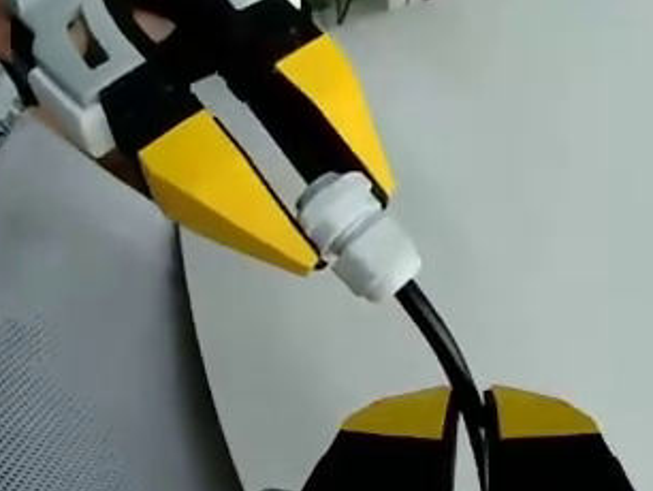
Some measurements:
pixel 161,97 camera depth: 10.2 cm.
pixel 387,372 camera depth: 26.0 cm.
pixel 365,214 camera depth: 10.2 cm.
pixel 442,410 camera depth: 9.5 cm.
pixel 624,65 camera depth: 36.6 cm.
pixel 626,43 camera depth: 38.8 cm.
